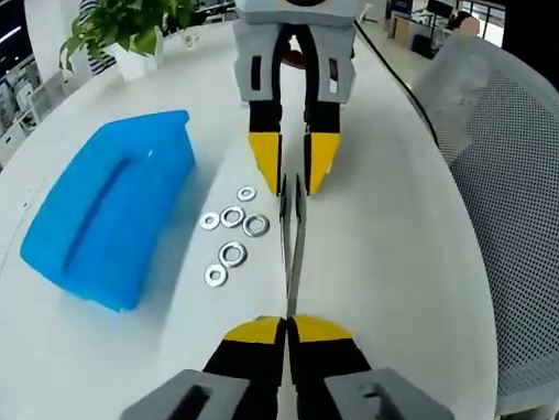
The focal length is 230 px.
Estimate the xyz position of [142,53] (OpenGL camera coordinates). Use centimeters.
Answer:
(-33.4, 37.7, -39.3)

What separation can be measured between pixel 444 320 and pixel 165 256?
0.20m

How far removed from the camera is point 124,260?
120mm

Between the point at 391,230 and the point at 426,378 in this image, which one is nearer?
the point at 426,378

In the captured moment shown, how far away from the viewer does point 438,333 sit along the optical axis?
0.353 ft

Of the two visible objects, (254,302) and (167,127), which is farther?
(167,127)

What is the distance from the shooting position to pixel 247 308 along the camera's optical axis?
5.13 inches

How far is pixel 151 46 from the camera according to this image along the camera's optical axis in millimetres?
379

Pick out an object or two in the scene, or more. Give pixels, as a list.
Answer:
- grey mesh chair [545, 223]

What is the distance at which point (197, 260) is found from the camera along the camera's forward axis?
0.496 ft

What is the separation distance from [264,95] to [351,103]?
0.614ft

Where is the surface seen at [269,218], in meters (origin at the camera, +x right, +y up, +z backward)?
(-0.008, -0.006, -0.170)

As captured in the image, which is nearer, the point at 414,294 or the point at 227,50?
the point at 414,294

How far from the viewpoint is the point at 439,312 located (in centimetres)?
11.6

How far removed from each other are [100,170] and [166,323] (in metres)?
0.18

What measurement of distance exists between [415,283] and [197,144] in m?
0.24

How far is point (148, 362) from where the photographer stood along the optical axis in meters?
0.11

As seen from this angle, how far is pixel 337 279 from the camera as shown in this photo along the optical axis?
13.9 centimetres
